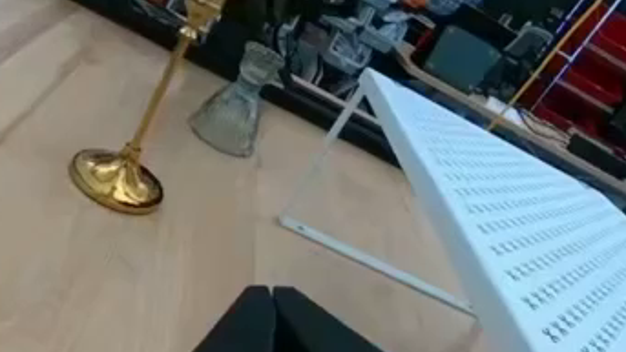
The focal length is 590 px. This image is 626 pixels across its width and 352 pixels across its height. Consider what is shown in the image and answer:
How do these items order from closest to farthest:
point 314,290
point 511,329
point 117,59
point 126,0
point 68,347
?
point 511,329 → point 68,347 → point 314,290 → point 117,59 → point 126,0

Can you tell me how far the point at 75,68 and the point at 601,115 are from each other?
14.604 ft

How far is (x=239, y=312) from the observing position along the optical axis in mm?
91

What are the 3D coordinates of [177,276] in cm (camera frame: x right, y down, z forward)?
(-8.4, 6.2, 35.4)

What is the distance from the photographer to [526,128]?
8.208 ft

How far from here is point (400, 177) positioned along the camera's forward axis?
772 millimetres

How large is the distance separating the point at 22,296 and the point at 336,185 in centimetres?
39.9

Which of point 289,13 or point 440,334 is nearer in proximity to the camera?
point 440,334

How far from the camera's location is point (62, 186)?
1.196 ft

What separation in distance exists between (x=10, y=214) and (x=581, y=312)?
28.5cm

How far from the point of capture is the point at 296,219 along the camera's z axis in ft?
1.660

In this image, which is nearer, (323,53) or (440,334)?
(440,334)

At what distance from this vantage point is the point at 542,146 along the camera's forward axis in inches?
98.17

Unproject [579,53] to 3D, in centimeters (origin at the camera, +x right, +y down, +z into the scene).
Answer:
(173.1, -80.5, 432.0)

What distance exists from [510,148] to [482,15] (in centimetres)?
198.5

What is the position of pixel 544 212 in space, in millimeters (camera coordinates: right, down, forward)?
(124, 21, 349)

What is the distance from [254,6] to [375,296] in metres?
0.261

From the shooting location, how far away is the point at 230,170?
0.520m

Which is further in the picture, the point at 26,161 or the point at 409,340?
the point at 409,340

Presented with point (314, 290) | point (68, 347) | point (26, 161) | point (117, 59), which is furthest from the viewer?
point (117, 59)

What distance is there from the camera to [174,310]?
0.327 metres

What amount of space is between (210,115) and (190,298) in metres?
0.246

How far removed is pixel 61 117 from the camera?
43.6 centimetres
